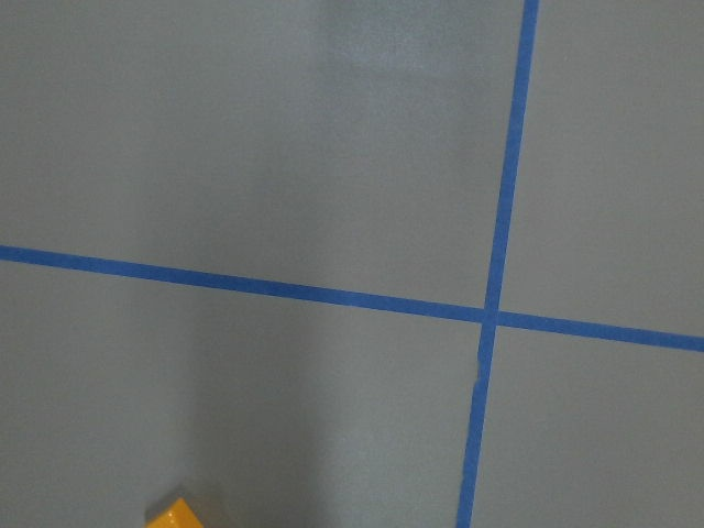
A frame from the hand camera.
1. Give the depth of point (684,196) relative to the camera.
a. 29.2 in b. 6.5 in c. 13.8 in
c
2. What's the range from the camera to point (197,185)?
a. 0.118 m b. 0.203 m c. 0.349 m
c
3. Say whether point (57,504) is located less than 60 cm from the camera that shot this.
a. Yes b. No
a
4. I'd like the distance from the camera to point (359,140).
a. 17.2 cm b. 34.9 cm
b
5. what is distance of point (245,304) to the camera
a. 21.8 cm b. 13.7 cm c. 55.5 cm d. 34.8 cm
d
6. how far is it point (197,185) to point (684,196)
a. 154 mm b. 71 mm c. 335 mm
c
